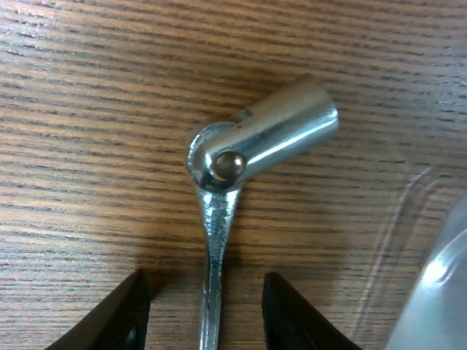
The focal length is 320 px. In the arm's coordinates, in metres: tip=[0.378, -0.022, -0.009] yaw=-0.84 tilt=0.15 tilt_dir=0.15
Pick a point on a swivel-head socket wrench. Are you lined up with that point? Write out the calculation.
Swivel-head socket wrench: at (271, 130)
Spot straight below the gripper: (205, 283)
Gap right in the picture ≈ 0.014 m
Gap up in the picture ≈ 0.049 m
Picture right, in the arm's axes = (cos(yaw), sin(yaw)) = (cos(-0.84), sin(-0.84)) = (0.667, -0.745)
Picture up, in the arm's axes = (-sin(yaw), cos(yaw)) = (0.745, 0.667)
Move = gap right × picture right + gap up × picture up = 0.014 × (0.667, -0.745) + 0.049 × (0.745, 0.667) = (0.046, 0.022) m
Target = tip + move = (0.378, -0.022) + (0.046, 0.022) = (0.424, 0.000) m
Length of the move = √(0.046² + 0.022²) = 0.051 m
Lined up (within 0.02 m)? 0.051 ≥ 0.02, so no
